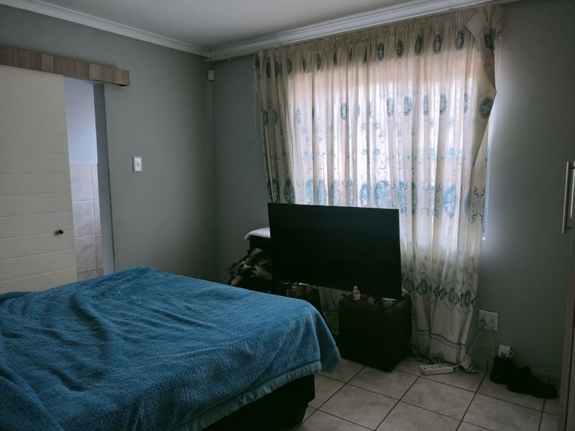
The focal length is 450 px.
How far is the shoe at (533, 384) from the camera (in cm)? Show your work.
Edges: (507, 381), (557, 393)
Actual size across the view ≈ 31.9 cm
Size in the image = sqrt((557 - 507)^2 + (393 - 381)^2) = 51 px
Depth = focal length * actual size / size in the image = 450 * 31.9 / 51 = 281.5 cm
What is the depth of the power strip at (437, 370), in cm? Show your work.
Edges: (420, 370), (454, 367)
Actual size across the view ≈ 23.4 cm
Size in the image = sqrt((454 - 420)^2 + (370 - 367)^2) = 34 px
Depth = focal length * actual size / size in the image = 450 * 23.4 / 34 = 309.7 cm
